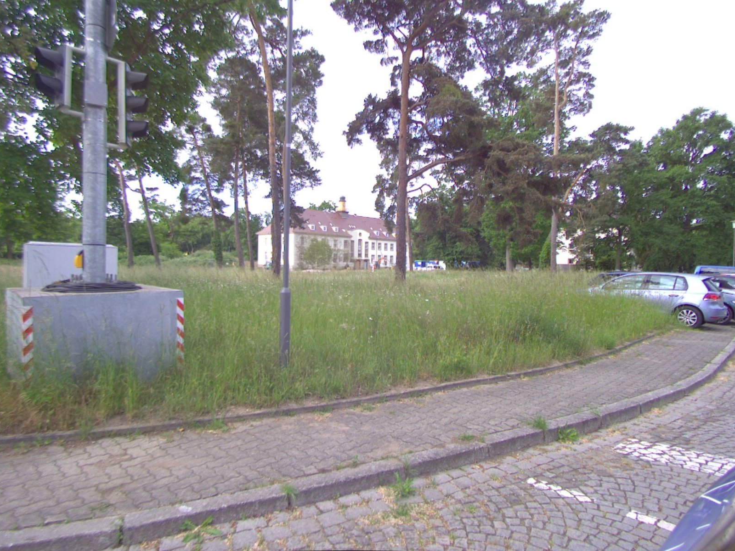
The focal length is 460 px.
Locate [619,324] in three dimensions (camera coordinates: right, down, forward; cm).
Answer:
(523, 98, 970)

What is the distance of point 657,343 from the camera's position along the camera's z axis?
29.3 feet

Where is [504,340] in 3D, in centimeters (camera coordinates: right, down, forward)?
(197, 90, 669)

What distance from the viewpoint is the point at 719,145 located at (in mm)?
74071

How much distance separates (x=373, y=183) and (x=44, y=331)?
216ft

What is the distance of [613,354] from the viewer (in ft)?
25.4

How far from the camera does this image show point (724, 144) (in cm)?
7053

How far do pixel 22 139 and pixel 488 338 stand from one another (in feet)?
25.6

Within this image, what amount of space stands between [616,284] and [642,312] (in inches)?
33.0

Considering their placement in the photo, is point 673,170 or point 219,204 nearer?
point 219,204

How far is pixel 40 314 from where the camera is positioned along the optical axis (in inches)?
152

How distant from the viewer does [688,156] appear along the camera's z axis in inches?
2911

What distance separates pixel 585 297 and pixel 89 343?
8.41 m

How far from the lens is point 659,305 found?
1145 cm

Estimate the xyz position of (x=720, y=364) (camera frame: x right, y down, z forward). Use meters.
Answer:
(5.54, 1.34, 7.41)

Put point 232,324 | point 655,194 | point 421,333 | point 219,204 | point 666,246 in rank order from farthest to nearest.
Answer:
point 666,246 > point 655,194 > point 219,204 > point 421,333 > point 232,324

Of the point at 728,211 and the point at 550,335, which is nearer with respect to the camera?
the point at 550,335

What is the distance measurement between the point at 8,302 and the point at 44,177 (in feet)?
41.1

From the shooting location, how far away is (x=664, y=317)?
36.5 feet

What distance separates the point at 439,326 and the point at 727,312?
32.5 ft

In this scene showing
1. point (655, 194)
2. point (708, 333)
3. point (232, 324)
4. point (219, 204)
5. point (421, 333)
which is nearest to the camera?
point (232, 324)

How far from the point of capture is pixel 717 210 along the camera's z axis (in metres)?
68.0

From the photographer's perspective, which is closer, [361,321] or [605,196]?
[361,321]
